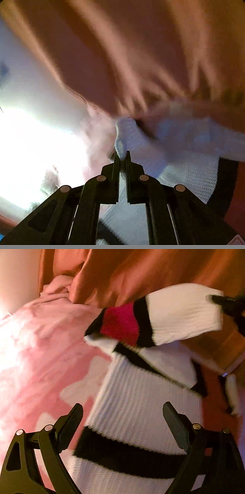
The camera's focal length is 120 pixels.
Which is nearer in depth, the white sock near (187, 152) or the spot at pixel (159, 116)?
The white sock near (187, 152) is nearer the lens.

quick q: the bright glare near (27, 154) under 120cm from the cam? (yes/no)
Yes.

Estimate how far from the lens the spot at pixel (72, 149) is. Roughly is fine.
Around 62cm.

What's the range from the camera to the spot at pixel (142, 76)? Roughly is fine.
It's roughly 24cm from the lens.

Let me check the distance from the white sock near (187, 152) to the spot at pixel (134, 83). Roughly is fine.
I get 22cm.

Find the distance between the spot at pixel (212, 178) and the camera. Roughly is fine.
Around 18cm.

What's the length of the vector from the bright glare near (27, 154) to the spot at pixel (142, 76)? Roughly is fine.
Looks like 81cm.

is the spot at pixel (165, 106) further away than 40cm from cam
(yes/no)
No.

